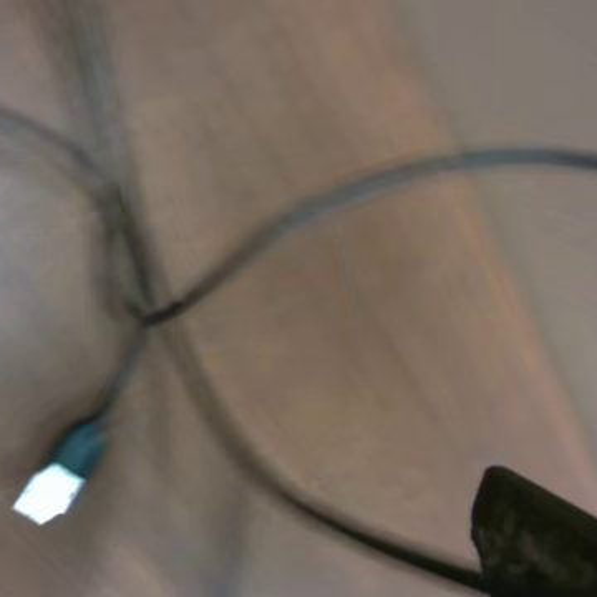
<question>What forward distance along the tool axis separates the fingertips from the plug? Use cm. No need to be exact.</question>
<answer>approx. 6 centimetres</answer>
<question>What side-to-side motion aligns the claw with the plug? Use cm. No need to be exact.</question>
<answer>left by 6 centimetres</answer>
